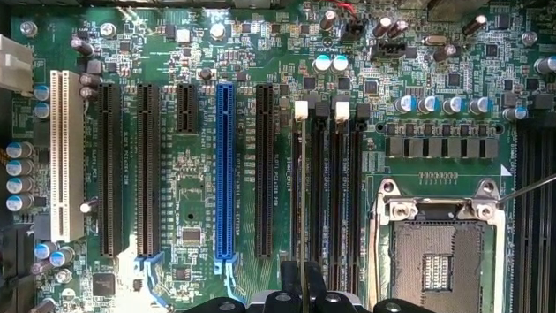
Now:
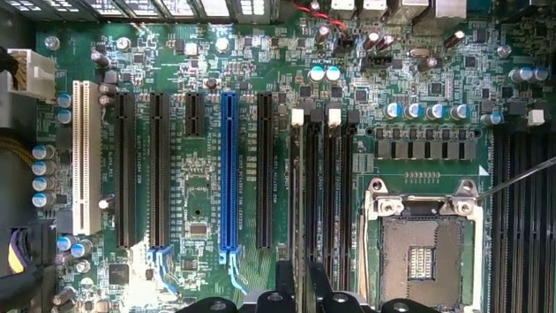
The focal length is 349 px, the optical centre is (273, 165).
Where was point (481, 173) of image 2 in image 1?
[503, 173]
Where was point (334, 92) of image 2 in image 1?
[341, 84]
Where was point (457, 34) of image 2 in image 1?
[478, 18]
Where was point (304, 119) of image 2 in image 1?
[309, 113]
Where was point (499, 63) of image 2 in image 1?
[523, 52]
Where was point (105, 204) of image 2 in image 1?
[87, 208]
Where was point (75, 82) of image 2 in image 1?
[53, 72]
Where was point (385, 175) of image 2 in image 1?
[397, 175]
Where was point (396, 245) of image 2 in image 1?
[409, 252]
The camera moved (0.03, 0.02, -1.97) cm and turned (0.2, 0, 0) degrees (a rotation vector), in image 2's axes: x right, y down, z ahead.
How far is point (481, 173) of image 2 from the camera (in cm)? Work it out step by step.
In image 1: (503, 173)
Lens distortion: small
With the camera's turn undone = (503, 173) rotated by (-0.2, 0, 0) degrees = (503, 174)
Shift in x = 503 - 481 = 22 px
Pixels from centre = 503 - 273 = 230 px
Depth = (focal length * move right - pixels from centre * move ahead) / shift = (349 * 0.03 - 230 * (-1.97)) / 22 = (10.47 - (-453.1)) / 22 = 463.57 / 22 = 21.1 cm
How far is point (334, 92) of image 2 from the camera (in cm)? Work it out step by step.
In image 1: (341, 84)
Lens distortion: small
With the camera's turn undone = (341, 84) rotated by (-0.2, 0, 0) degrees = (341, 85)
Shift in x = 341 - 334 = 7 px, too small to triangulate
Depth ~ 20.7 cm
